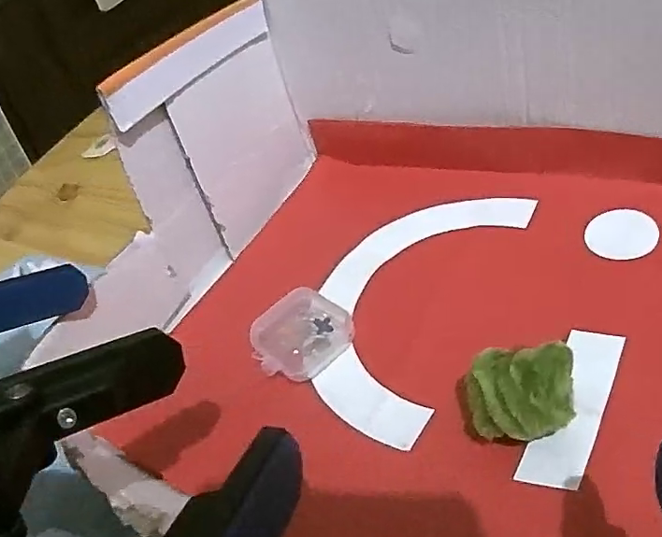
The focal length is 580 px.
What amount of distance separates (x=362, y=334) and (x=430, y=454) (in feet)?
0.21

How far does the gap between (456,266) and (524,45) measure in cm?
10.3

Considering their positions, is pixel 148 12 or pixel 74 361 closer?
pixel 74 361

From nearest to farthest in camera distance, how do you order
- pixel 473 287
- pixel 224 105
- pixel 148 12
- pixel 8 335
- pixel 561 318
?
pixel 561 318
pixel 473 287
pixel 224 105
pixel 8 335
pixel 148 12

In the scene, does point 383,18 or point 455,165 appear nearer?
point 383,18

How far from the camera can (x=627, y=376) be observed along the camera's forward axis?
0.17m

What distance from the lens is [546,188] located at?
258mm

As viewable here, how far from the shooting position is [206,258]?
0.29 meters

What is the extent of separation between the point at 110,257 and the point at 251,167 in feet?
0.42

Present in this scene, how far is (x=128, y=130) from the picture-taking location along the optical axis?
0.785 ft

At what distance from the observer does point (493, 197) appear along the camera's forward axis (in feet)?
0.88

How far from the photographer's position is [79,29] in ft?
3.74

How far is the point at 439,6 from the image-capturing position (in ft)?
0.79

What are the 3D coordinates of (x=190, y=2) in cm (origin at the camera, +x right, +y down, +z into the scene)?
(-40.4, -68.8, 138.3)

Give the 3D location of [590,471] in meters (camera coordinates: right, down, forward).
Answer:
(0.075, 0.061, 0.151)

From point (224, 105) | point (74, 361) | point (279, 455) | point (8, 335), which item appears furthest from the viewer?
point (8, 335)

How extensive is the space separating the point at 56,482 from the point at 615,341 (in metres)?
0.24

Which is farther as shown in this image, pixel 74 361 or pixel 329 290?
pixel 329 290

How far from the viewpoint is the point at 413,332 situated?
222 mm

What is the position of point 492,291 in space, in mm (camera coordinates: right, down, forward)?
(64, 9, 224)

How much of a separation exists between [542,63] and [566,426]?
0.16 metres

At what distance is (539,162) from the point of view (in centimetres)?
26.1

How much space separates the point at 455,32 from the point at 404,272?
0.369 ft
